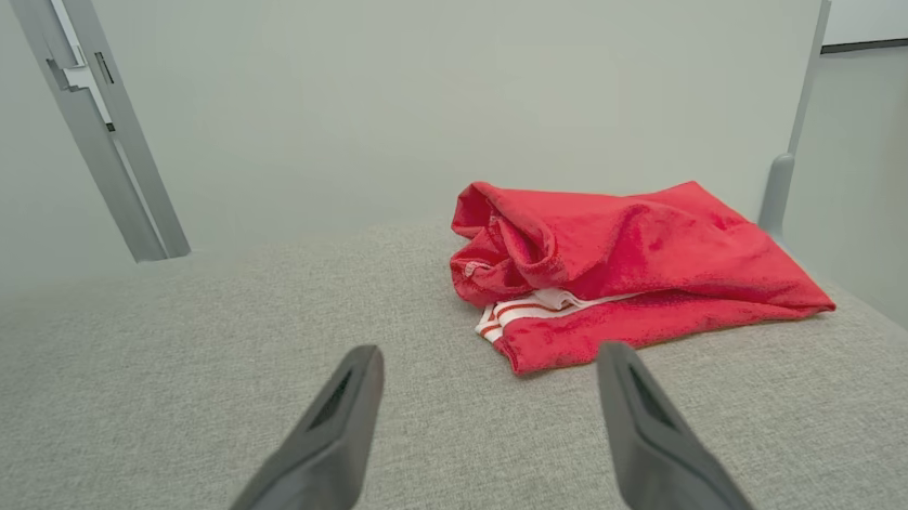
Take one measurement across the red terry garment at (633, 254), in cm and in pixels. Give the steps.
Real size ≈ 20.4 cm
Edge pixels: (454, 286), (762, 232)
Apparent size = √((762 − 454)² + (286 − 232)²) = 313 px
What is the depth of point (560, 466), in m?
0.231
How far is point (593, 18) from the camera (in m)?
0.711
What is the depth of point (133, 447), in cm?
25.0
